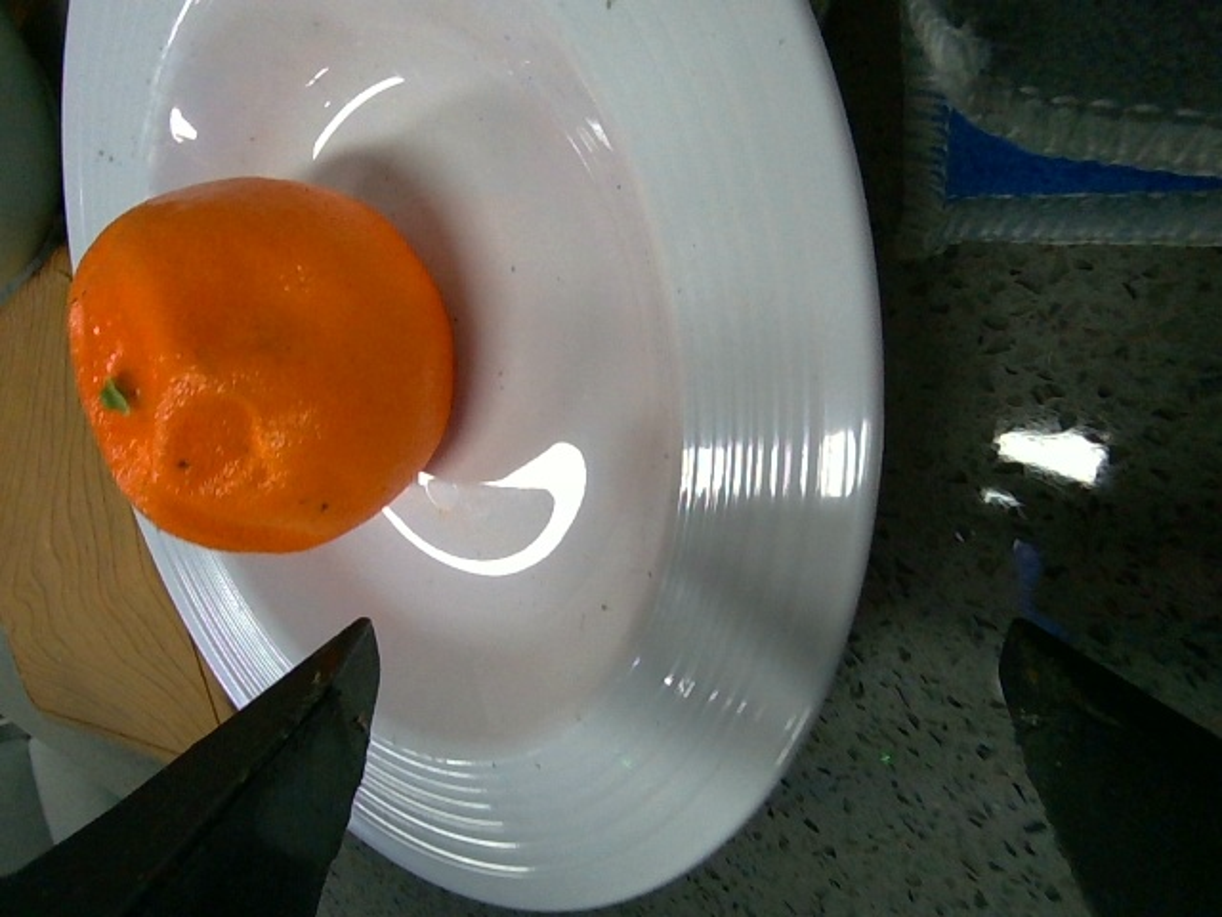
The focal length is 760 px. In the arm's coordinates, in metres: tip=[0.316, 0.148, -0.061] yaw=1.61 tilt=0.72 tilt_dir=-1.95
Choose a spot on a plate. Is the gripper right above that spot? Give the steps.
Plate: pixel (764, 554)
Where the gripper would land: (718, 609)
Gap right in the picture ≈ 0.006 m
Gap up in the picture ≈ 0.011 m
Picture right, in the arm's axes = (cos(yaw), sin(yaw)) = (cos(1.61), sin(1.61)) = (-0.039, 0.999)
Picture up, in the arm's axes = (-sin(yaw), cos(yaw)) = (-0.999, -0.039)
Move = gap right * picture right + gap up * picture up = 0.006 * (-0.039, 0.999) + 0.011 * (-0.999, -0.039) = (-0.011, 0.006) m
Target = tip + move = (0.316, 0.148) + (-0.011, 0.006) = (0.305, 0.154) m
Distance to move = sqrt((-0.011)^2 + 0.006^2) = 0.013 m
Lined up (within 0.02 m)? 0.013 < 0.02, so yes
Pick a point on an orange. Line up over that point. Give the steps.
Orange: pixel (260, 365)
Where the gripper would land: (718, 609)
Gap right in the picture ≈ -0.075 m
Gap up in the picture ≈ 0.031 m
Picture right, in the arm's axes = (cos(yaw), sin(yaw)) = (cos(1.61), sin(1.61)) = (-0.039, 0.999)
Picture up, in the arm's axes = (-sin(yaw), cos(yaw)) = (-0.999, -0.039)
Move = gap right * picture right + gap up * picture up = -0.075 * (-0.039, 0.999) + 0.031 * (-0.999, -0.039) = (-0.028, -0.076) m
Target = tip + move = (0.316, 0.148) + (-0.028, -0.076) = (0.288, 0.072) m
Distance to move = sqrt((-0.028)^2 + (-0.076)^2) = 0.081 m
Lined up before the move (within 0.02 m)? 0.081 >= 0.02, so no
